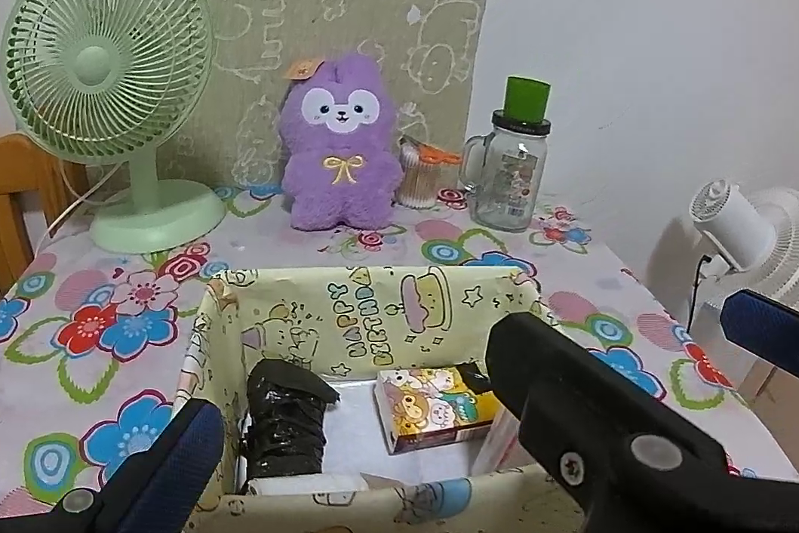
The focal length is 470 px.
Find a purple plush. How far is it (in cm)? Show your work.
Pixel: (342, 174)
Edge pixels: (287, 146), (390, 139)
Size in the image = sqrt((390 - 287)^2 + (146 - 139)^2) = 103 px
True size: about 12.0 cm
Depth = focal length * true size / size in the image = 470 * 12.0 / 103 = 54.8 cm
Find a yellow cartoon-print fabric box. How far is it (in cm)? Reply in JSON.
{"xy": [351, 324], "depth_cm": 28.3}
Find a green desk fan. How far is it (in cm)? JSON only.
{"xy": [108, 41], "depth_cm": 28.9}
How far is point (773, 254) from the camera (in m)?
0.615
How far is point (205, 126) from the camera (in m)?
0.560
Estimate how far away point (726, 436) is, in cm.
29.9
